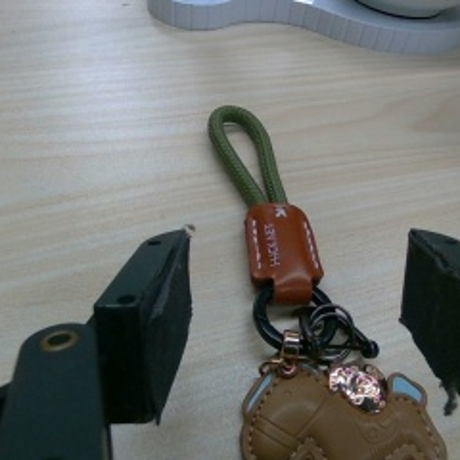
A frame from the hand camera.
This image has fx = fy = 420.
If someone blew on the keychain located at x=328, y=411 from the side facing the middle of the photo, which way would it drift in the image, left or right? -> Right
If a marble started at the keychain and rolled straight toward the right edge of the photo, would it cross the photo's centre line? -> No
